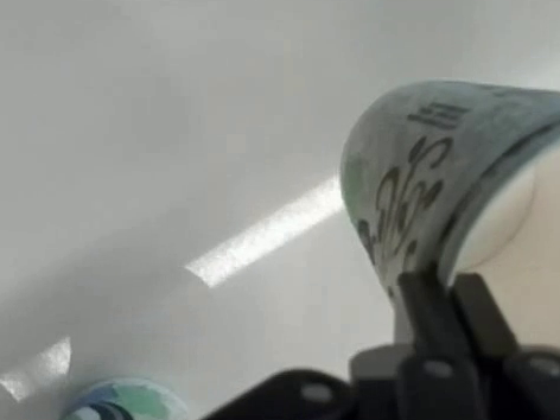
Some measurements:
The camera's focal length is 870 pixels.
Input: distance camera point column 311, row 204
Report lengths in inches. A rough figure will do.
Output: Close to 14 in.
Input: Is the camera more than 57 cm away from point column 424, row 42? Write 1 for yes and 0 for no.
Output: 0
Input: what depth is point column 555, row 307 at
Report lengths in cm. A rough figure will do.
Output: About 23 cm from the camera.
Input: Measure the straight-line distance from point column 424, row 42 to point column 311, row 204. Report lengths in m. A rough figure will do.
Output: I'd say 0.08 m.
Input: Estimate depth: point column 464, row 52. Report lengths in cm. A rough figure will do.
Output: Estimated at 34 cm.
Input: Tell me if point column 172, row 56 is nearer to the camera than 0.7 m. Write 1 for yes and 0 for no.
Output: 1
